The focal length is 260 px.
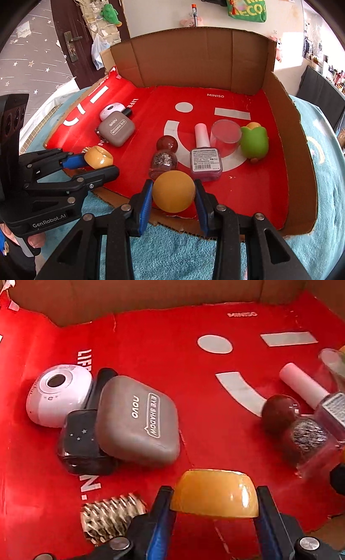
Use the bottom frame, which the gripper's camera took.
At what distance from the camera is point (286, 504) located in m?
0.14

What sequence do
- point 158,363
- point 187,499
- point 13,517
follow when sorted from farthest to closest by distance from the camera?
point 158,363 → point 13,517 → point 187,499

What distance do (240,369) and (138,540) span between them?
0.17 metres

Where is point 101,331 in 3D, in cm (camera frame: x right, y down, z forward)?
(-7.3, -8.8, 24.5)

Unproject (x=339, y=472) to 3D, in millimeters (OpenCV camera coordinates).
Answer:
(88, 28, 115)

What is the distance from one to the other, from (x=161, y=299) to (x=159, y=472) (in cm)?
19.8

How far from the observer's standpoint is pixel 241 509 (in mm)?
93

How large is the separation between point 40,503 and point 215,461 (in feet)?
0.36

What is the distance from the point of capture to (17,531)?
0.12 meters

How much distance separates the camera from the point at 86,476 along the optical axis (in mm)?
149

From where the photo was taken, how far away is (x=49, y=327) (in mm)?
237

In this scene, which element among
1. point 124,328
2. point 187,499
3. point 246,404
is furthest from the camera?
point 124,328

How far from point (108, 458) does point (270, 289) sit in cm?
27.3

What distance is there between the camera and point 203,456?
6.16 inches

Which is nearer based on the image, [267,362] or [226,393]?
[226,393]

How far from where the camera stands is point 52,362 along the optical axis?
0.702ft

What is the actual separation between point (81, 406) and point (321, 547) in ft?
0.49

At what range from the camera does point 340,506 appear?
12.7 centimetres

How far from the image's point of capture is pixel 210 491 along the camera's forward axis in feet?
0.31

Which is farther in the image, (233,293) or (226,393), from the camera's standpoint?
(233,293)

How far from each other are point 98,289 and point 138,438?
189 millimetres

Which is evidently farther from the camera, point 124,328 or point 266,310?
point 266,310

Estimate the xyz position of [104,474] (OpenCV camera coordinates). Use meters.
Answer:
(-0.041, 0.032, 0.148)
